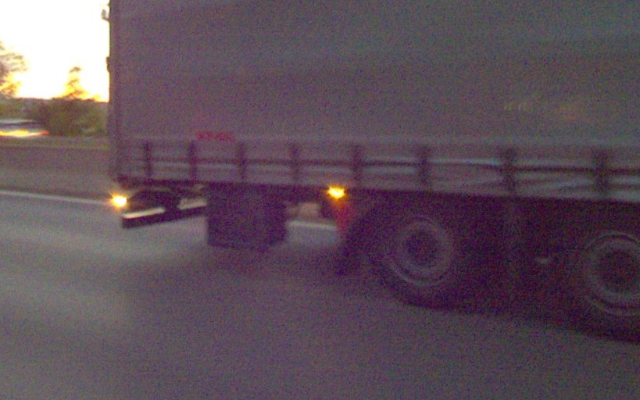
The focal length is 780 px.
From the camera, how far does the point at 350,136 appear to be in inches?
245

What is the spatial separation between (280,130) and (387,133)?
948mm

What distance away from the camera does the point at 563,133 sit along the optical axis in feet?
18.0

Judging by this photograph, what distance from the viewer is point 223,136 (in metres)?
6.82

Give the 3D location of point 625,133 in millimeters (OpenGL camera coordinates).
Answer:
(1860, 431, -5324)

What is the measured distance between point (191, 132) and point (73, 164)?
1694mm

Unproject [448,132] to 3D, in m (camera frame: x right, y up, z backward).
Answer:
(0.90, 0.48, -5.87)

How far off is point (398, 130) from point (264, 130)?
119cm

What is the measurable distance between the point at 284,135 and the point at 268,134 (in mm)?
155

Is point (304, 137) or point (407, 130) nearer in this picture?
point (407, 130)

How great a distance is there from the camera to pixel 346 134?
6250 mm

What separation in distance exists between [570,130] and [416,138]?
1030 millimetres

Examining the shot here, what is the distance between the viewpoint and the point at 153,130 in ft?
23.8

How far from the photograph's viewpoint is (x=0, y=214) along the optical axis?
423 inches

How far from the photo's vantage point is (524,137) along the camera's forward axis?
561 cm

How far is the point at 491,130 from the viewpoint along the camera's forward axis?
5.72m

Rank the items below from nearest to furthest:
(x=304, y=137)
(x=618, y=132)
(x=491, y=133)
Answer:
1. (x=618, y=132)
2. (x=491, y=133)
3. (x=304, y=137)

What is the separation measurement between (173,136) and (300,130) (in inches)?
52.6

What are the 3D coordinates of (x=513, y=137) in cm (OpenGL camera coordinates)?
(128, 43, -565)

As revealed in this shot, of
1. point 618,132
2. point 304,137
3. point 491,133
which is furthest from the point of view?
point 304,137

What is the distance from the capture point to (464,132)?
229 inches

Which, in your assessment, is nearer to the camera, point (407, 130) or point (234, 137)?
point (407, 130)
